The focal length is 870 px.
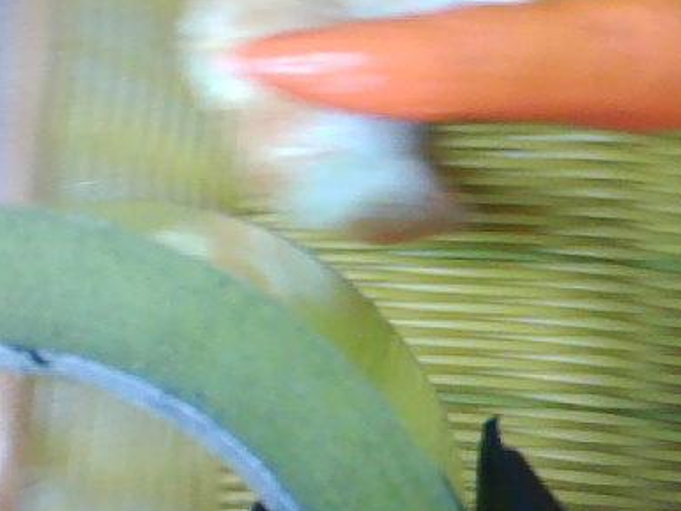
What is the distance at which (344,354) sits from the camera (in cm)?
8.6

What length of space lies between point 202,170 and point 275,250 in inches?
5.69

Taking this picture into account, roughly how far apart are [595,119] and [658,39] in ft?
0.077

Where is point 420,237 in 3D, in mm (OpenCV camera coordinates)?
(22, -5, 243)

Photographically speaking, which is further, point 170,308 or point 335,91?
point 335,91

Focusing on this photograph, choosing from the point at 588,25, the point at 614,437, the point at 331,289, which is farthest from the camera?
the point at 614,437

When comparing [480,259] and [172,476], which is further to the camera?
[480,259]

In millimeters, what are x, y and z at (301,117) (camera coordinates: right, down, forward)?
(-10, -36, 227)

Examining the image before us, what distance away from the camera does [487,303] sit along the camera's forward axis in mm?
261

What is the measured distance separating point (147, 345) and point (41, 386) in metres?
0.153

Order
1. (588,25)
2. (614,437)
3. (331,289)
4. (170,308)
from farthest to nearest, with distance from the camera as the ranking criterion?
(614,437) → (588,25) → (331,289) → (170,308)

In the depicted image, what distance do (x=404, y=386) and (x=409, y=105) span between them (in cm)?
12.5

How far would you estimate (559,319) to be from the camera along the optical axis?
257 millimetres

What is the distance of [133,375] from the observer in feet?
0.277

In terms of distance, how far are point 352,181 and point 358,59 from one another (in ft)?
0.111

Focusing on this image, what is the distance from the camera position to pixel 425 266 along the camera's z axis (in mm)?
263

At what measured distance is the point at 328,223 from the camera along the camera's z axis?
24.2 cm

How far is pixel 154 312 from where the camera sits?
0.276ft

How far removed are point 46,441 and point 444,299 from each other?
0.117 metres

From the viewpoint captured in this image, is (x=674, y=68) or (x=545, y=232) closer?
(x=674, y=68)

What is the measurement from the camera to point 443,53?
0.205m

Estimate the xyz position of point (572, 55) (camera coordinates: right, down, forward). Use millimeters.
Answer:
(55, -47, 207)

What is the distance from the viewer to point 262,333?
0.084 meters
